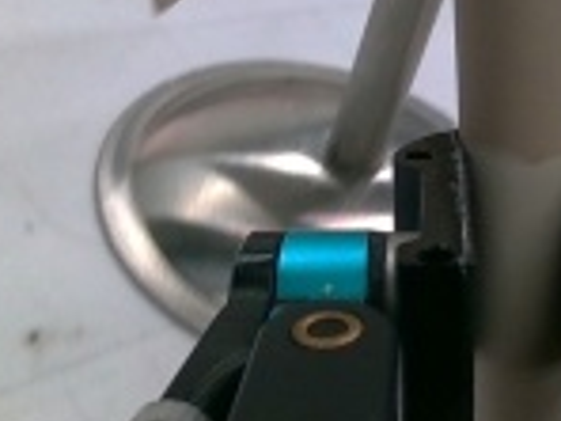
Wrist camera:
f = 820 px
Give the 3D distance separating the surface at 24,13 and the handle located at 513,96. around 0.263 meters
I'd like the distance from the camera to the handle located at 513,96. around 0.082 meters
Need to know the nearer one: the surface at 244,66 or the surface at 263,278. the surface at 263,278
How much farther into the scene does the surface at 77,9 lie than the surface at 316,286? around 0.235 meters
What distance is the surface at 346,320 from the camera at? around 0.074 meters
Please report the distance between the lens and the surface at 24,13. around 0.312 meters
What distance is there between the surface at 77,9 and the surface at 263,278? around 0.258 meters
